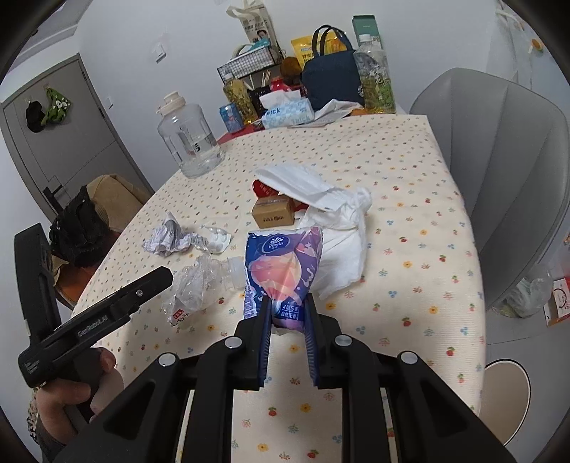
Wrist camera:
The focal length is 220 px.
Q: Tell me which of the surface at (389, 254) and the surface at (348, 235) sits nearer to the lens.
A: the surface at (389, 254)
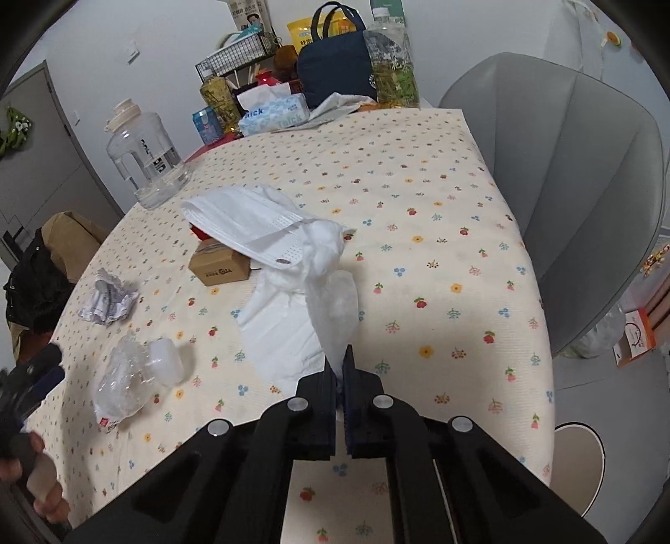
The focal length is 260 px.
Q: Tell me which of the surface at (243, 496) and the surface at (507, 232) sits nearer to the lens.
A: the surface at (243, 496)
